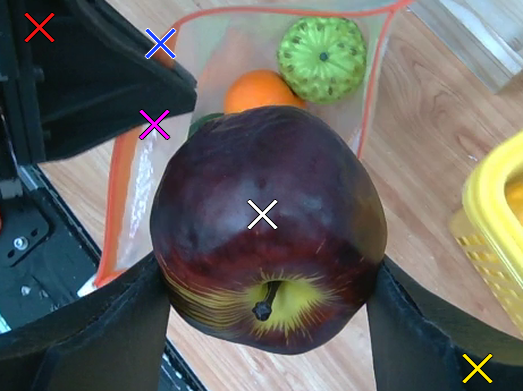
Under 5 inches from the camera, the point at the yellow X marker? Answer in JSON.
{"estimate": true}

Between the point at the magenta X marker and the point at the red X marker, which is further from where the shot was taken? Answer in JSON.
{"estimate": "point at the magenta X marker"}

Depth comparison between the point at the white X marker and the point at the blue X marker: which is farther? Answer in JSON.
{"estimate": "point at the blue X marker"}

